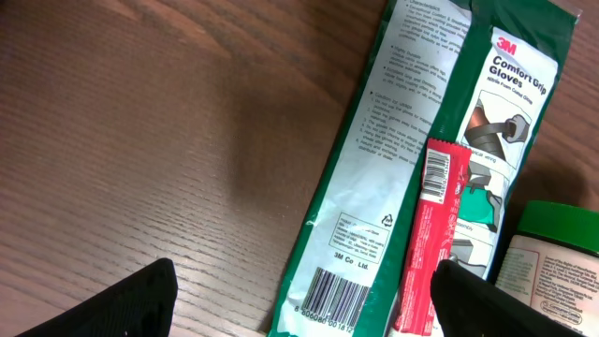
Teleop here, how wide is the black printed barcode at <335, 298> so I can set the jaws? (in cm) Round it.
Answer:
4
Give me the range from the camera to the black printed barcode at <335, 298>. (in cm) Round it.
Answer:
19
